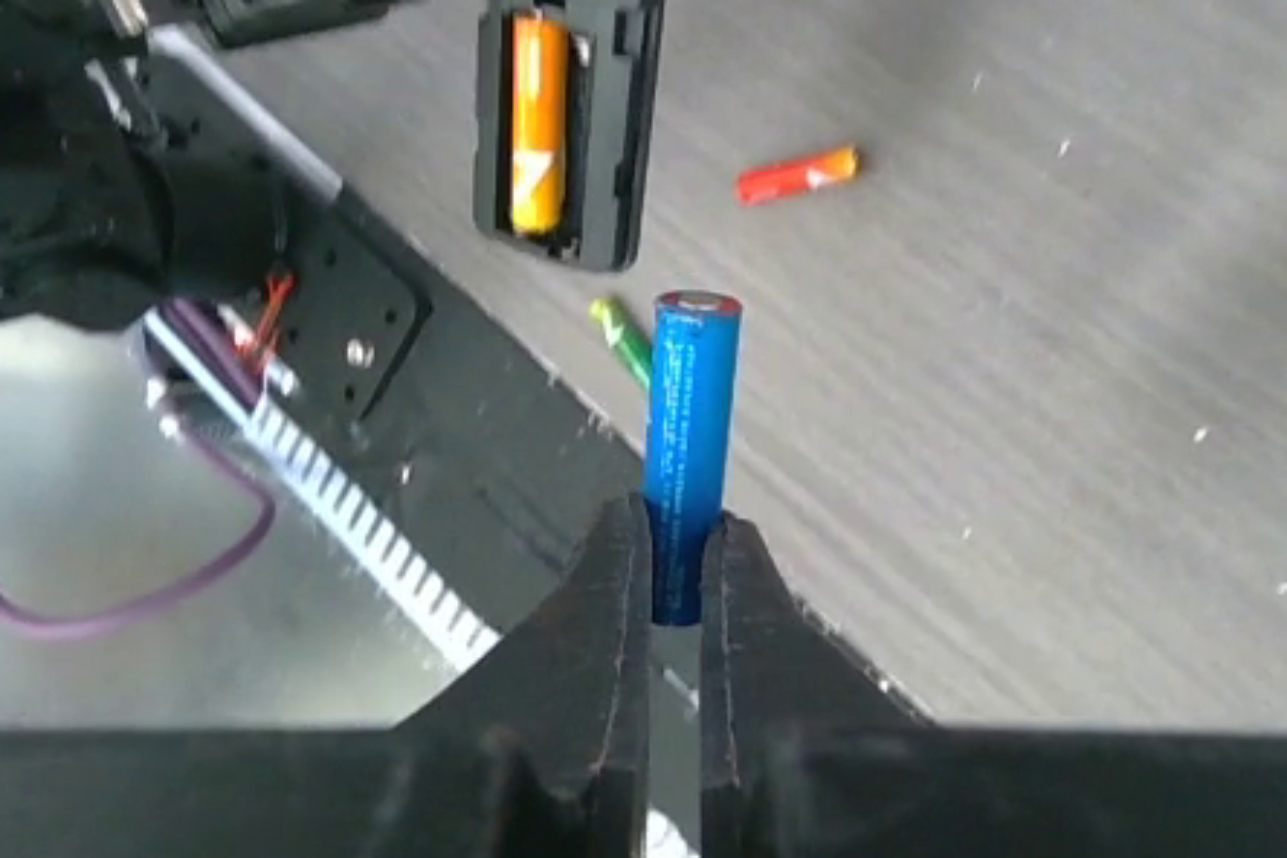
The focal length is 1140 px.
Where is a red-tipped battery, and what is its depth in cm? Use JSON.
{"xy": [836, 166], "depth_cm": 36.5}
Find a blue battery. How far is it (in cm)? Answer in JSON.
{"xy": [694, 326], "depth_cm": 13.0}
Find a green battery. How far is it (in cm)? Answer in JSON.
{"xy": [630, 346], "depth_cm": 40.9}
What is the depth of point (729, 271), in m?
0.40
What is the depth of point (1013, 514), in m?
0.36
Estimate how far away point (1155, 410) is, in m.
0.34
